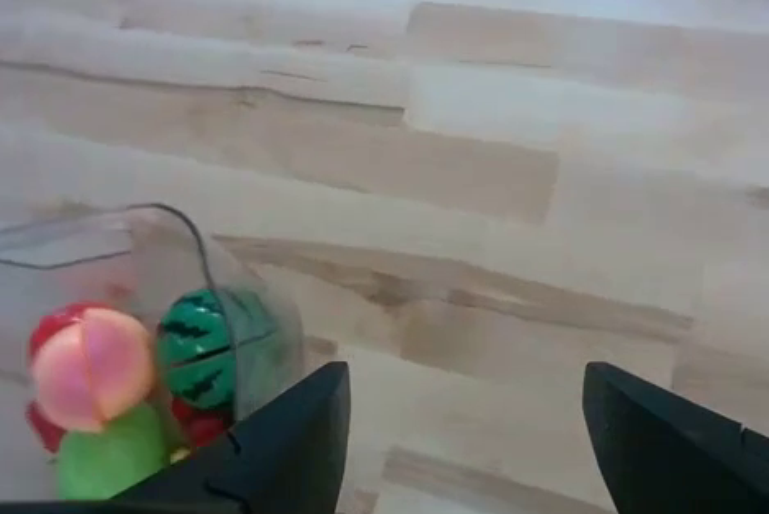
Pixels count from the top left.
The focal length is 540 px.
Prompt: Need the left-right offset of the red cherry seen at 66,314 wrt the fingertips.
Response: Left 7.4 inches

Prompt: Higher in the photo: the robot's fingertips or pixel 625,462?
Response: The robot's fingertips

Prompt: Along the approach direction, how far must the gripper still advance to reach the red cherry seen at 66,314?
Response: Approx. 5.5 inches

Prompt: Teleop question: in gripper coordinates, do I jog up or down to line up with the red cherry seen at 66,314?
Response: Down

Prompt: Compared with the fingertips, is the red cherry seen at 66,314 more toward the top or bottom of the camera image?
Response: Top

